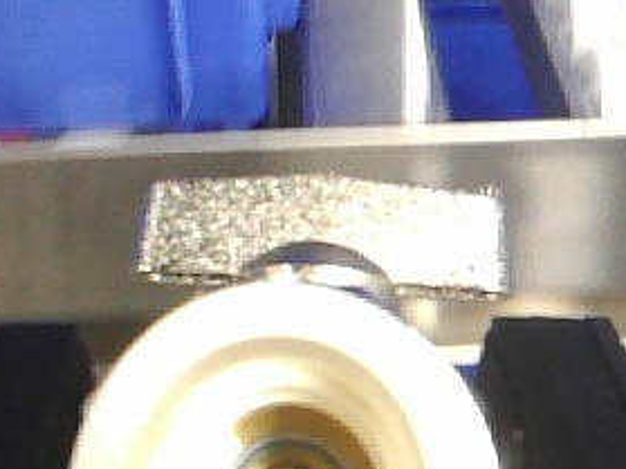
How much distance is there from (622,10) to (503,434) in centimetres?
30.7

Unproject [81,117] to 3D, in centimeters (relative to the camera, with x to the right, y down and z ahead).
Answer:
(-6.8, -3.4, 32.0)

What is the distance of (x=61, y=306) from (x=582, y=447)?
9.53 inches

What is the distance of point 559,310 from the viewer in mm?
350

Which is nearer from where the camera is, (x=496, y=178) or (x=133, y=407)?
(x=133, y=407)

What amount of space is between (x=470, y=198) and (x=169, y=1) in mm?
141

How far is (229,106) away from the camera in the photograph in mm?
319

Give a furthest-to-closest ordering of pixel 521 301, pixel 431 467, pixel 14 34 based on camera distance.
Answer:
pixel 521 301 > pixel 14 34 > pixel 431 467

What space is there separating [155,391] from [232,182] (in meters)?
0.042

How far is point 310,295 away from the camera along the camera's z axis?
4.12 inches

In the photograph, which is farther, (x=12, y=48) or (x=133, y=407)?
(x=12, y=48)

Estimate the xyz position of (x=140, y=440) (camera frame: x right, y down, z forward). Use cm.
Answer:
(-1.5, 1.7, 9.6)

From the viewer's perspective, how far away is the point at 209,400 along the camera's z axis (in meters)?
0.101

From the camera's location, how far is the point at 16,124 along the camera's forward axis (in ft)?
1.048

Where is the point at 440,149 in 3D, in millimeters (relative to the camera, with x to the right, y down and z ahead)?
(35, -23, 302)

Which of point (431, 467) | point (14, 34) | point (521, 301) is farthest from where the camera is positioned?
point (521, 301)

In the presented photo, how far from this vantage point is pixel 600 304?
1.141 feet

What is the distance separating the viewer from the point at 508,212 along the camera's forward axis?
31.9 centimetres

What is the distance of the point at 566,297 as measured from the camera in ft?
1.132

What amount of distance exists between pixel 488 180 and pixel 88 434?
224 millimetres

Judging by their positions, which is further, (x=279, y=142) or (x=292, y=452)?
(x=279, y=142)

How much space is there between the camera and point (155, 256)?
19.6 centimetres

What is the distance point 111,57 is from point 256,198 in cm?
18.8
